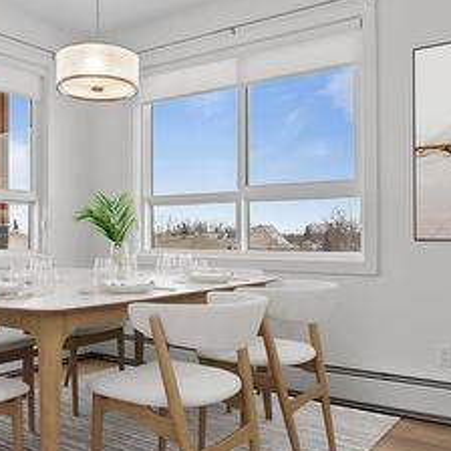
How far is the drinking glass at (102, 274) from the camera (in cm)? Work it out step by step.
Opposite edges: (105, 256), (103, 292)
Real span ~ 17.8 cm
Apparent span = sqrt((105 - 103)**2 + (292 - 256)**2) = 36 px
Focal length ~ 540 px
Depth = focal length * real span / apparent span = 540 * 17.8 / 36 = 267.0 cm
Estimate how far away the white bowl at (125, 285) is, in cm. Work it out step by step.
Opposite edges: (101, 287), (154, 285)
Real span ~ 22.5 cm
Apparent span = sqrt((154 - 101)**2 + (287 - 285)**2) = 53 px
Depth = focal length * real span / apparent span = 540 * 22.5 / 53 = 229.2 cm
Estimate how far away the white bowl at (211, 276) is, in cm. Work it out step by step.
Opposite edges: (188, 275), (233, 275)
Real span ~ 23.3 cm
Apparent span = 233 - 188 = 45 px
Depth = focal length * real span / apparent span = 540 * 23.3 / 45 = 279.6 cm
